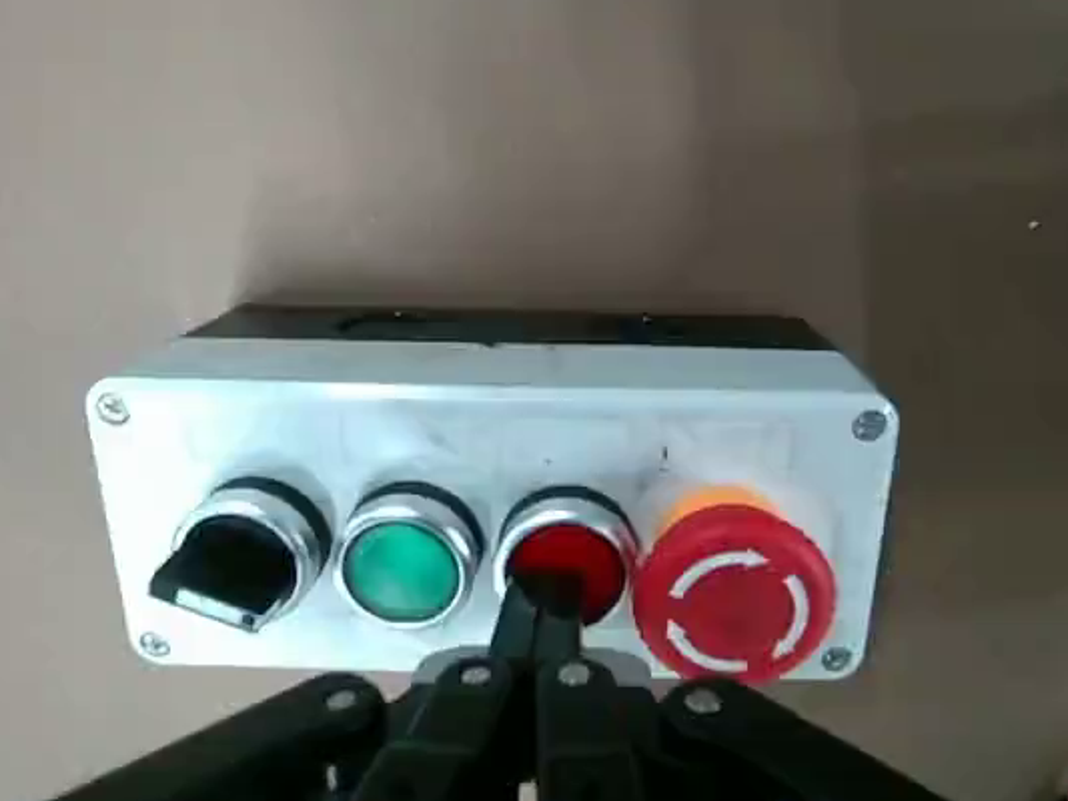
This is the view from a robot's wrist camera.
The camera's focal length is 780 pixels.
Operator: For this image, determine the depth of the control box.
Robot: Measured from the camera, the control box is 16.4 cm away.
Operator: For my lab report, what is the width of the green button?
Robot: Side to side, the width of the green button is about 2.3 cm.
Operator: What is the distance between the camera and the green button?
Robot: From the viewpoint of this photo, the green button is 15.8 cm away.
